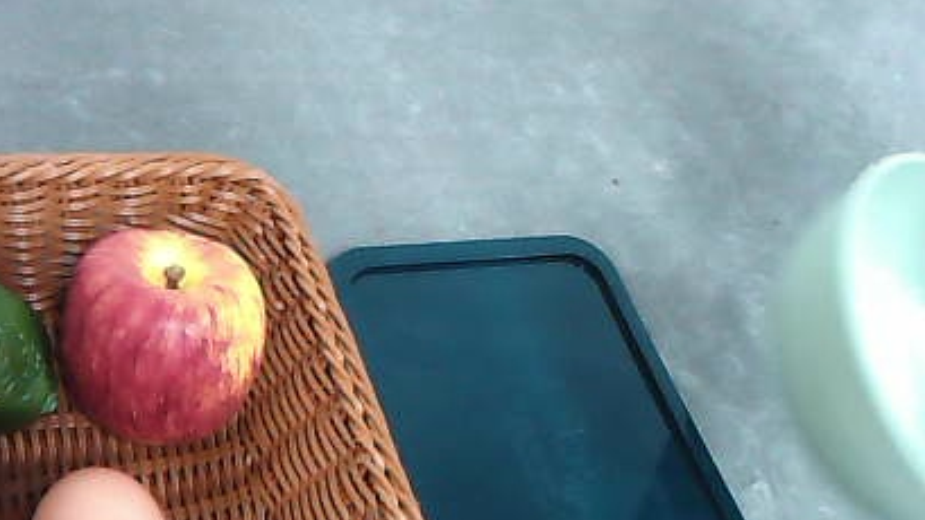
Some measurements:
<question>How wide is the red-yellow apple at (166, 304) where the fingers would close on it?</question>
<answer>~6.7 centimetres</answer>
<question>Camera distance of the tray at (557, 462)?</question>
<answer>~46.1 centimetres</answer>
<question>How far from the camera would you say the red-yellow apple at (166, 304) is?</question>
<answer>~33.9 centimetres</answer>
